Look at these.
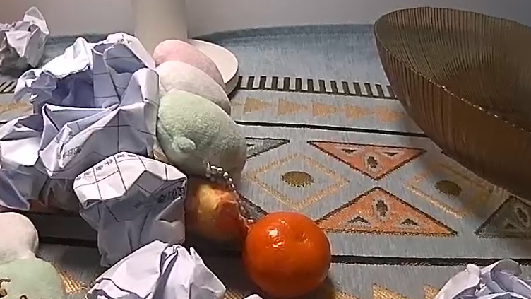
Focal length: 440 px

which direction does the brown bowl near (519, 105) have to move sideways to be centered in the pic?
left
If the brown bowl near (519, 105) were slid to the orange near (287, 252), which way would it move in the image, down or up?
down
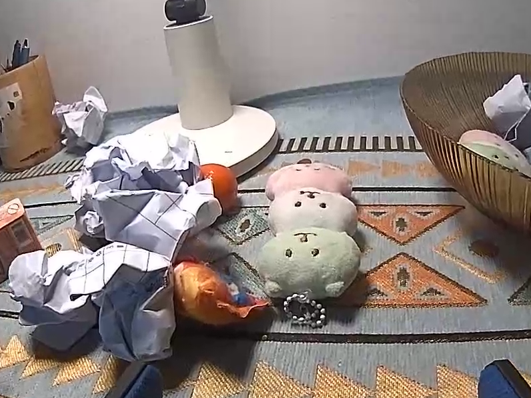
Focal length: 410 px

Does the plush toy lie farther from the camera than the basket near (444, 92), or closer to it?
closer
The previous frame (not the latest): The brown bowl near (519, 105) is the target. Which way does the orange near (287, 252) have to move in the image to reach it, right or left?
right
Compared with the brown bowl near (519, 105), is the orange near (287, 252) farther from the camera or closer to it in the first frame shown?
closer
